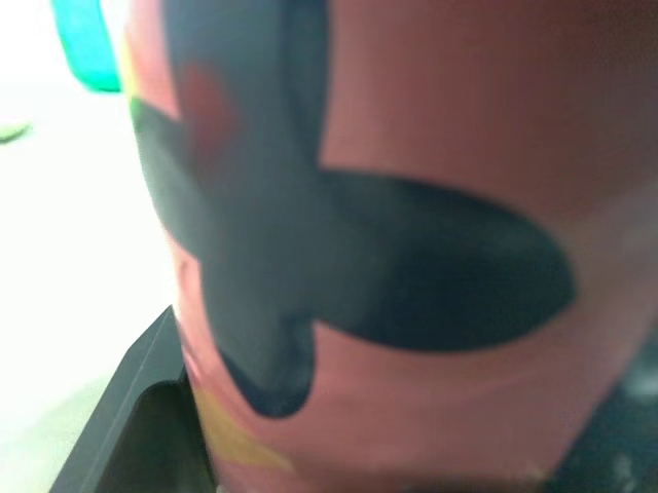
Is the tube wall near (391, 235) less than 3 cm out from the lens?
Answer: Nope
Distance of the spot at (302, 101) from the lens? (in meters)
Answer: About 0.043 m
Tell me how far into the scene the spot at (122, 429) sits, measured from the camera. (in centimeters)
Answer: About 5.7 cm
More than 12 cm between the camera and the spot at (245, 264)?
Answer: Nope
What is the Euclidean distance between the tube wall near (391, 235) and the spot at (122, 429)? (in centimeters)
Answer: About 4.7 cm
